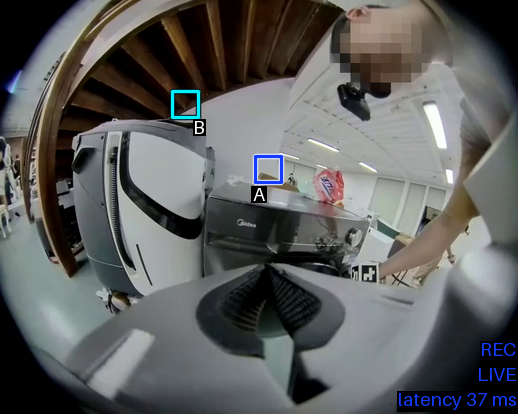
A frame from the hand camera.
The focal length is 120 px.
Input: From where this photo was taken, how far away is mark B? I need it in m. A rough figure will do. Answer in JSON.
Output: {"result_m": 1.1}
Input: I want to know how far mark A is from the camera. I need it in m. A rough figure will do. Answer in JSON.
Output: {"result_m": 1.7}
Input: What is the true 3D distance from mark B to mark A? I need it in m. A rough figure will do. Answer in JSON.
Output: {"result_m": 1.4}
